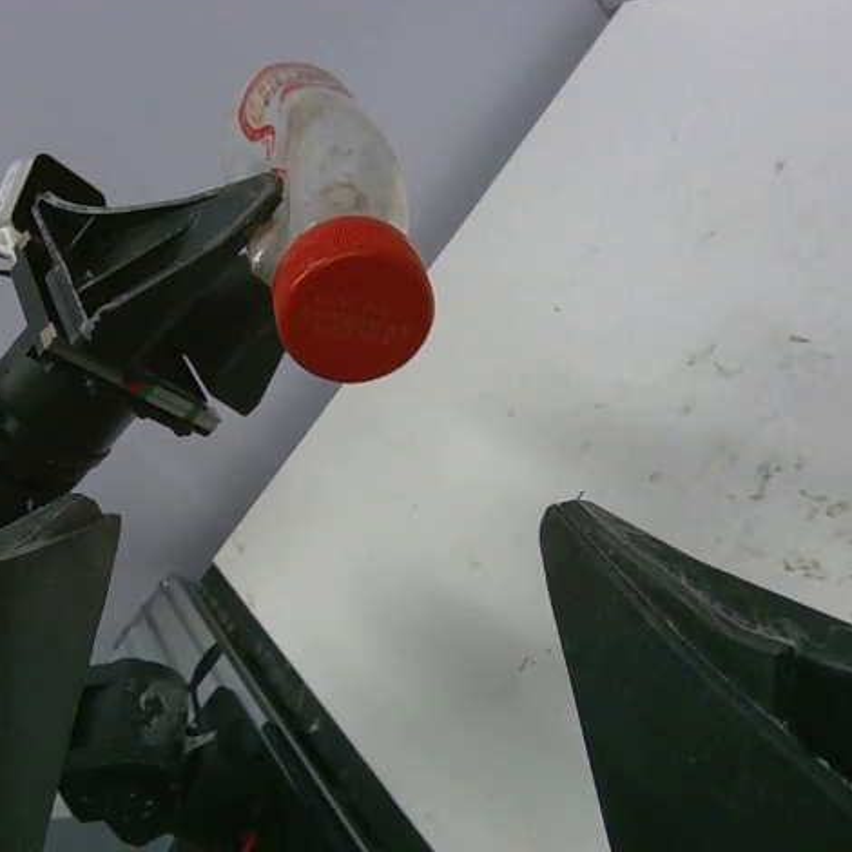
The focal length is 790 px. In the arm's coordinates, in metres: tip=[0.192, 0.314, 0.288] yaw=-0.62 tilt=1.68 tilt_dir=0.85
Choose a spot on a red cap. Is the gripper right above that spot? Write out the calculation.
Red cap: at (350, 280)
Going straight down, the gripper lands: below the picture
Offset right in the picture ≈ 0.012 m
Offset up in the picture ≈ 0.064 m
Picture right, in the arm's axes = (cos(yaw), sin(yaw)) = (cos(-0.62), sin(-0.62)) = (0.814, -0.581)
Picture up, in the arm's axes = (-sin(yaw), cos(yaw)) = (0.581, 0.814)
Move = offset right × picture right + offset up × picture up = 0.012 × (0.814, -0.581) + 0.064 × (0.581, 0.814) = (0.047, 0.045) m
New position = tip + move = (0.192, 0.314) + (0.047, 0.045) = (0.239, 0.359) m
Length of the move = √(0.047² + 0.045²) = 0.065 m
Lined up (within 0.02 m)? 0.065 ≥ 0.02, so no
